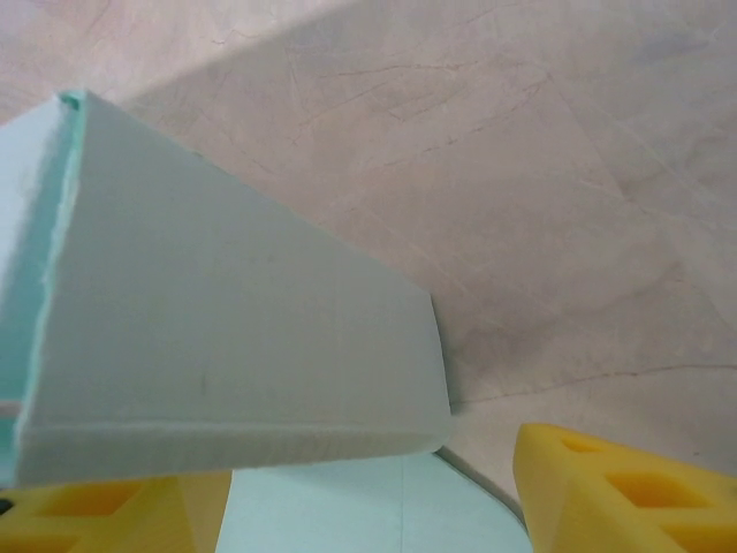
* **can see the box:** YES
